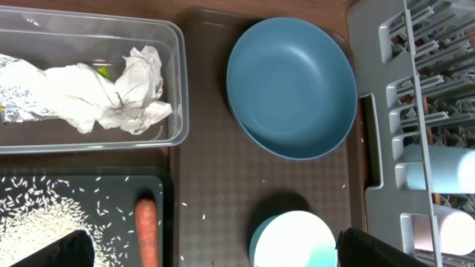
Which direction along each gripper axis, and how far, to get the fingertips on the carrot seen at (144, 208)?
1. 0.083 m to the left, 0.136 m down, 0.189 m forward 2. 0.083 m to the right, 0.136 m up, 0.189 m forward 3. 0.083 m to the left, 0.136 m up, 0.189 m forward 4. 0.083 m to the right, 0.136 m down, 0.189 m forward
1
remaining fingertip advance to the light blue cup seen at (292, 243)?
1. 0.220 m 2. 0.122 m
1
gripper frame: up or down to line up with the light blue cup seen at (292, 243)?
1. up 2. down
2
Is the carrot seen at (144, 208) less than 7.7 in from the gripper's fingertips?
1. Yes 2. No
2
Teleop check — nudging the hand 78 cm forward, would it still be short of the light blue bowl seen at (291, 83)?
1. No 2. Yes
1
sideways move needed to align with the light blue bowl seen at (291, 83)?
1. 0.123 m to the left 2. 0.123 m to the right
2
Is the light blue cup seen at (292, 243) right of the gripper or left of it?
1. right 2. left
1
